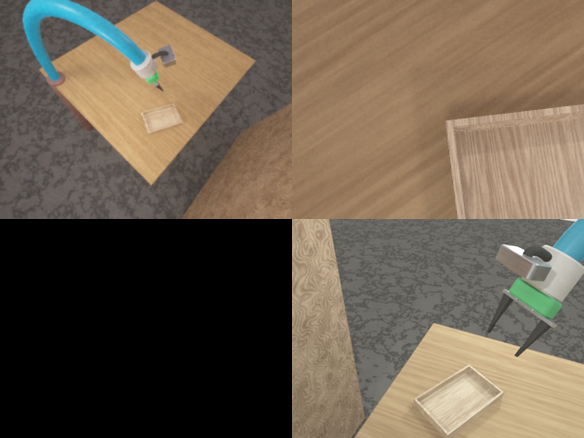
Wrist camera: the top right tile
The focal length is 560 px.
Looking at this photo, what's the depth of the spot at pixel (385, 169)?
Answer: Around 0.355 m.
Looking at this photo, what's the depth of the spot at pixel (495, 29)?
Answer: Around 0.381 m.
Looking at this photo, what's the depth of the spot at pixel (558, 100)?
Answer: Around 0.366 m.
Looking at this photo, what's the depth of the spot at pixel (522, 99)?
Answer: Around 0.367 m.
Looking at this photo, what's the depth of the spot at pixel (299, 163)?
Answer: Around 0.357 m.
